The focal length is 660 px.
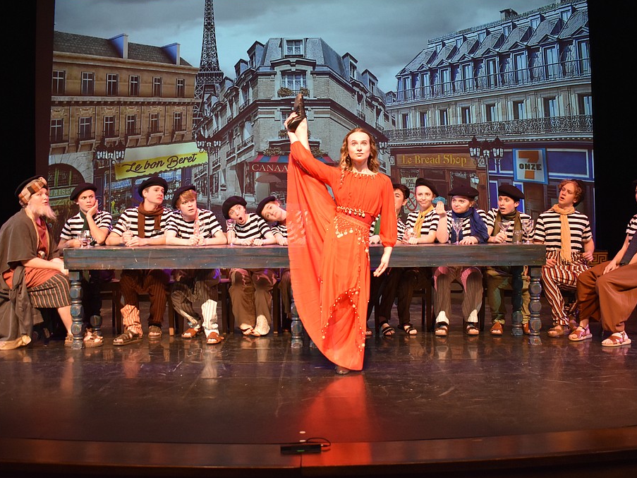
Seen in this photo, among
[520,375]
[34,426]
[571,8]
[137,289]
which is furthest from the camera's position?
[571,8]

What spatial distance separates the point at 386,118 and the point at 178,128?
2650mm

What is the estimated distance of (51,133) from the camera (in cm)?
802

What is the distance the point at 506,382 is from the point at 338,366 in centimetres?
99

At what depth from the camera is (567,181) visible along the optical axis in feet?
17.0

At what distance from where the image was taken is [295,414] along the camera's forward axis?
3239 mm

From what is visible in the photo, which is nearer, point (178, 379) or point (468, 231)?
point (178, 379)

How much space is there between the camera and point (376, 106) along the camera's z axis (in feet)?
27.5

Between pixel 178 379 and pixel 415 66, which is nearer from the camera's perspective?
pixel 178 379

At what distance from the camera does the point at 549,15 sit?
312 inches

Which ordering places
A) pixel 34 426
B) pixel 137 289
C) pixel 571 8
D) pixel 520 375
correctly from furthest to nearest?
pixel 571 8, pixel 137 289, pixel 520 375, pixel 34 426

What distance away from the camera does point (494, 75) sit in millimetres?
8280

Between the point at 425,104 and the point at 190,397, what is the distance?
593 centimetres

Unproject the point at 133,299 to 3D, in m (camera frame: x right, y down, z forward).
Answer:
(-1.42, 0.46, 5.10)

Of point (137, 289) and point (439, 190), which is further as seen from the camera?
point (439, 190)

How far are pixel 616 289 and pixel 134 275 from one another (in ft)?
11.9

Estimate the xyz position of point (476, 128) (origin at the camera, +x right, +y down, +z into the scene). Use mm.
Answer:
(2023, -1417, 8453)

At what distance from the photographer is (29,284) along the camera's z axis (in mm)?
4887

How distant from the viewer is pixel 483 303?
532cm

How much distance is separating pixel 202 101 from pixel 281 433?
6.09 m

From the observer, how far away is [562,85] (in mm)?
8052

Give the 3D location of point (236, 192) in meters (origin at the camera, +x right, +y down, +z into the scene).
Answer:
(-1.05, -0.60, 8.51)

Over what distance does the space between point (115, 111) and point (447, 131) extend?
4.19 metres
